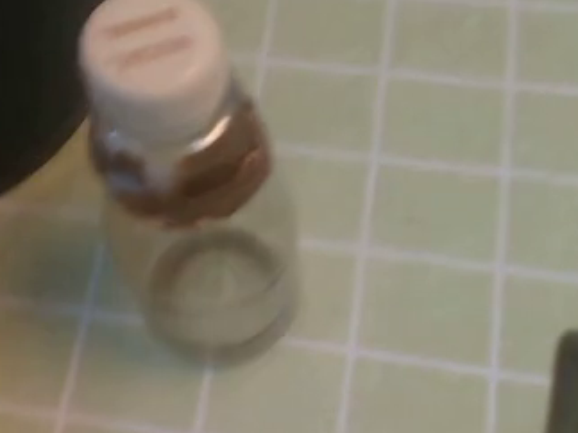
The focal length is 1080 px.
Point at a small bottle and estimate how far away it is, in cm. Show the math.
Position in the image: (201, 210)
Opposite edges: (107, 190), (273, 159)
Apparent size = sqrt((273 - 107)^2 + (190 - 159)^2) = 169 px
Actual size: about 4.5 cm
Distance = focal length * actual size / apparent size = 1080 * 4.5 / 169 = 28.8 cm
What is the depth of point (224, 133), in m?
0.264
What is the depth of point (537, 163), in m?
0.409
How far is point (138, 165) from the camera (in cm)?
26.4
